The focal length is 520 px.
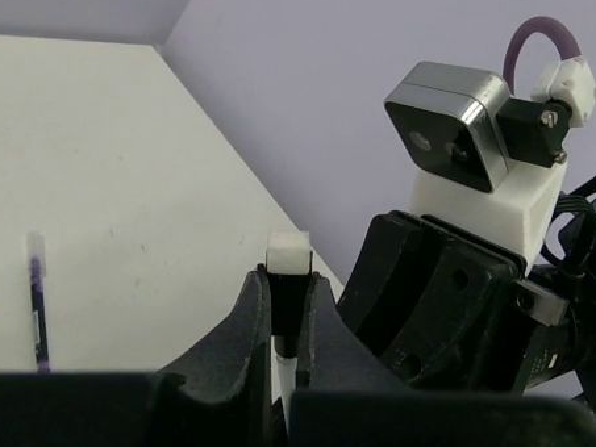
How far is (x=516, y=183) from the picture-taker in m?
0.183

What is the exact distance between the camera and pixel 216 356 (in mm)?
86

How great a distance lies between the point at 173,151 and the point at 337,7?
0.304m

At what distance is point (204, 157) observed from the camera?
747 mm

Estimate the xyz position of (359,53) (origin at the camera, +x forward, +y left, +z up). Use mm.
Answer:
(716, -87, 238)

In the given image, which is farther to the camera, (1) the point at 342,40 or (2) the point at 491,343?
(1) the point at 342,40

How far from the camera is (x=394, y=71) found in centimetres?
69.9

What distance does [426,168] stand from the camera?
20.9cm

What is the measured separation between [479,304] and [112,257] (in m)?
0.452

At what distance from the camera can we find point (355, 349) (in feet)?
0.298

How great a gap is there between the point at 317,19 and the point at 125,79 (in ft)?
0.942

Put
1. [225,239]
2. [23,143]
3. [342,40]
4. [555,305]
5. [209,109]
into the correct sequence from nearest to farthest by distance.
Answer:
[555,305]
[23,143]
[225,239]
[342,40]
[209,109]

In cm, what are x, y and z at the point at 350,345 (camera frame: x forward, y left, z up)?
(9.2, -1.0, -2.2)

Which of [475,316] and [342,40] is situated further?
[342,40]

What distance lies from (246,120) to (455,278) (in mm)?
697

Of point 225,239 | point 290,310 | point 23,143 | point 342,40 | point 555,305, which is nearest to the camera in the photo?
point 290,310

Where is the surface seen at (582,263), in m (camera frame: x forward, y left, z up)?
(0.220, -0.125, -0.018)

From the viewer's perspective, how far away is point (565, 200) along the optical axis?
0.230 meters

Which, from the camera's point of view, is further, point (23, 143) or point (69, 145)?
point (69, 145)

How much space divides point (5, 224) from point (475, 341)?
45.7 centimetres

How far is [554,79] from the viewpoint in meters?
0.169

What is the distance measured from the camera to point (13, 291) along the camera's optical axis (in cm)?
45.2

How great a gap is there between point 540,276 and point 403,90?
0.113m
